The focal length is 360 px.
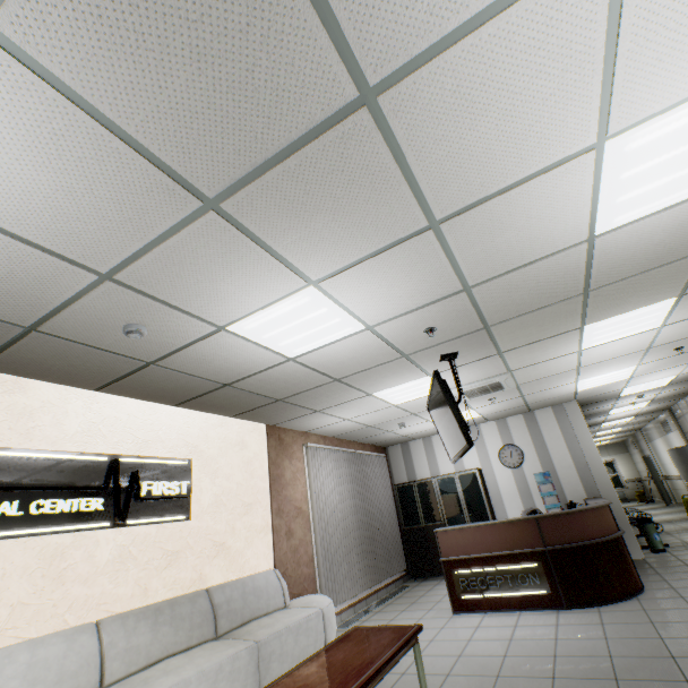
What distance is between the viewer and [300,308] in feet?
10.4

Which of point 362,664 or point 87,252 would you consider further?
point 362,664

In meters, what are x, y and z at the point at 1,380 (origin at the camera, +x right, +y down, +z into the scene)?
(-3.19, 0.35, 3.40)

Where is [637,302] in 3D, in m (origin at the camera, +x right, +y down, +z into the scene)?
(3.33, -0.47, 4.08)

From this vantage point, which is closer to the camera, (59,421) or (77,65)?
(77,65)

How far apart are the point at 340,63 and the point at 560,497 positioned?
9.40 metres

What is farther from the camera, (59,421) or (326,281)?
(59,421)

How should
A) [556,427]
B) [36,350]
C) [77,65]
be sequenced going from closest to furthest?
[77,65] → [36,350] → [556,427]

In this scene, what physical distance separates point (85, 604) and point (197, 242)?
11.7ft

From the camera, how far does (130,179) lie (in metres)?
1.85

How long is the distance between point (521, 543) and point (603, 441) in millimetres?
19107

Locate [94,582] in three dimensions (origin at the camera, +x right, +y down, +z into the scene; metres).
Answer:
(-2.39, 2.29, 3.47)

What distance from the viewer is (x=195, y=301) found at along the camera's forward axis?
285 cm

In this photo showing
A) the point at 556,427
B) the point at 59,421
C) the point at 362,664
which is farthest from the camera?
the point at 556,427

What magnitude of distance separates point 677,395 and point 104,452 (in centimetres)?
1340

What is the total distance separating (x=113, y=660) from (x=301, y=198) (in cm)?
415

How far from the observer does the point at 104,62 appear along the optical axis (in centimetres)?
141

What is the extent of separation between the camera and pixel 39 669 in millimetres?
2766

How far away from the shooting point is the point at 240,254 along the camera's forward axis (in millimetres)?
2447

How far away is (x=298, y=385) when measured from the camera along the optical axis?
4.84m

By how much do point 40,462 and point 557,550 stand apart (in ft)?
21.3

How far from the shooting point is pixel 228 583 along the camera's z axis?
178 inches

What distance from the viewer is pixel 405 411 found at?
7011 millimetres
